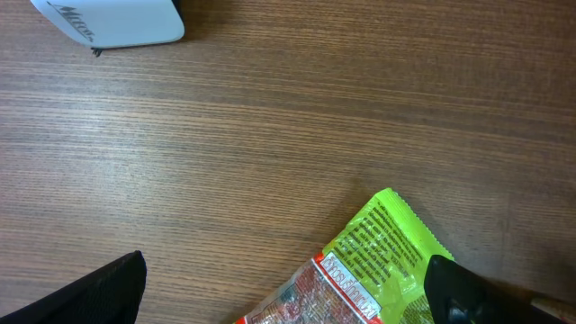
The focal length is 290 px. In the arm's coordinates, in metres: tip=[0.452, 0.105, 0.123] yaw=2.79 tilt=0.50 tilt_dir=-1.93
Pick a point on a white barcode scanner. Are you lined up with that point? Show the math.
White barcode scanner: pixel (106, 23)
Where the gripper would land: (285, 217)
Gap right in the image ≈ -0.130 m
Gap up in the image ≈ 0.142 m
Image right, in the arm's axes = (cos(yaw), sin(yaw)) = (cos(2.79), sin(2.79)) = (-0.939, 0.344)
Image up, in the arm's axes = (-sin(yaw), cos(yaw)) = (-0.344, -0.939)
Move = gap right · image right + gap up · image up = -0.130 · (-0.939, 0.344) + 0.142 · (-0.344, -0.939) = (0.073, -0.178) m
Target = tip + move = (0.452, 0.105) + (0.073, -0.178) = (0.525, -0.073) m
Distance to move = √(0.073² + (-0.178)²) = 0.192 m
Lined up (within 0.02 m)? 0.192 ≥ 0.02, so no
